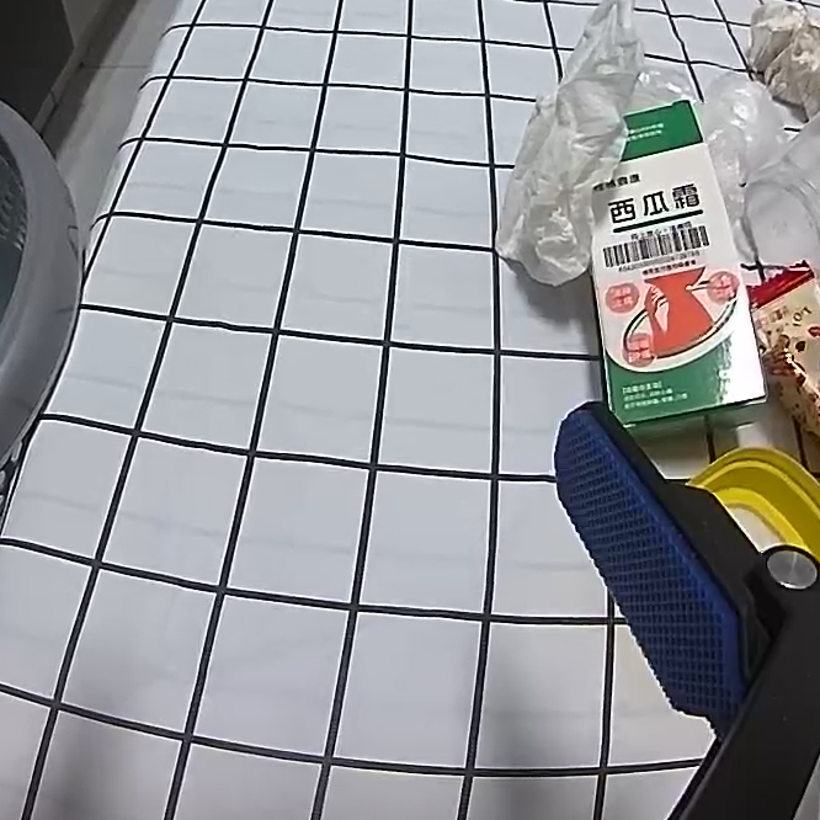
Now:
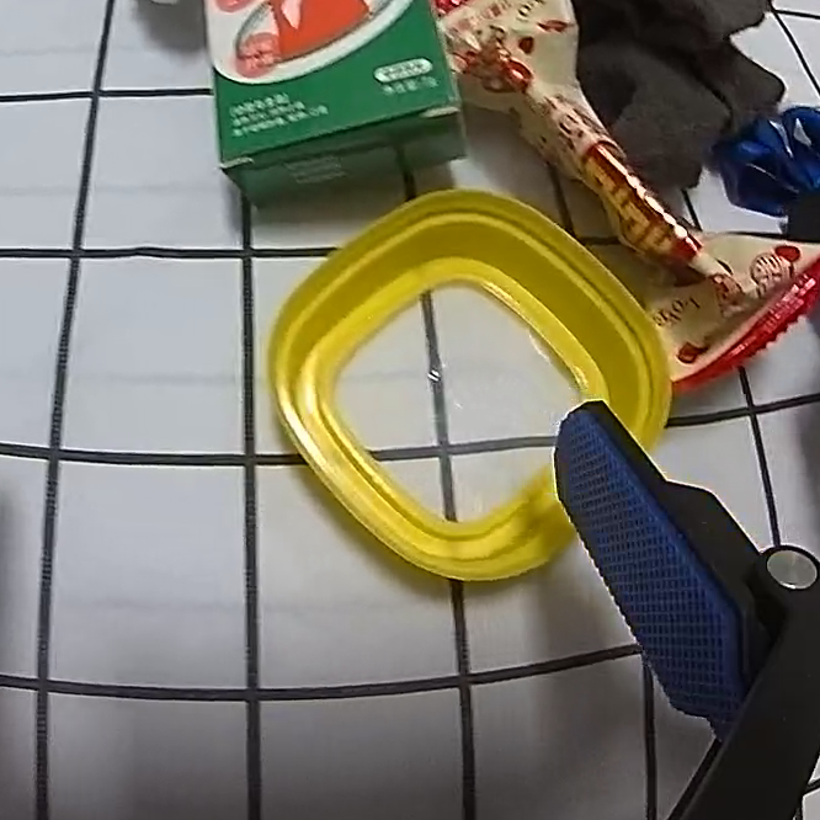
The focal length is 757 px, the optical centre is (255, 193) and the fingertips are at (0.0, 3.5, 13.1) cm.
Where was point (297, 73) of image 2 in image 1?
[667, 367]
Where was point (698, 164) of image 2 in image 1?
out of view
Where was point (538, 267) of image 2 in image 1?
[790, 497]
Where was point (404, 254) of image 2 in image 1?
[713, 485]
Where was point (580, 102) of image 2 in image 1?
out of view
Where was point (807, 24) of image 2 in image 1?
out of view
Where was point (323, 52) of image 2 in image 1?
[684, 353]
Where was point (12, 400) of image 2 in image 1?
[454, 579]
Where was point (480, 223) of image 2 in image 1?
[760, 468]
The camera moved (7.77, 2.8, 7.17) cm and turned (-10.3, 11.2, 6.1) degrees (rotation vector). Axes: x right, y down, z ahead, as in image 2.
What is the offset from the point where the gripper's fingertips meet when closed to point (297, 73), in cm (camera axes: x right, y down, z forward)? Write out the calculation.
Same point in image 1: (667, 367)
Lens distortion: too large to triangulate
Estimated depth ~ 15.6 cm
Right of the camera = (x - centre x) * depth / focal length = (297 - 255) * 15.6 / 757 = 0.9 cm
Down from the camera = (y - centre y) * depth / focal length = (73 - 193) * 15.6 / 757 = -2.5 cm
Offset = (right, down, depth) - fingertips = (0.9, -2.5, 15.6) - (0.0, 3.5, 13.1) = (0.9, -6.0, 2.5) cm
Would the fingertips close on that exact spot? no
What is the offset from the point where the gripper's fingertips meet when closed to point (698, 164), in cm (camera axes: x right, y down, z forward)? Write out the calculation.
Same point in image 1: out of view, so can't triangulate
Estimated depth ~ 15.5 cm
Right of the camera ~ 10.4 cm
Down from the camera ~ -0.7 cm
Offset = (right, down, depth) - fingertips = (10.4, -0.7, 15.5) - (0.0, 3.5, 13.1) = (10.4, -4.2, 2.4) cm
Would the fingertips close on that exact spot? no
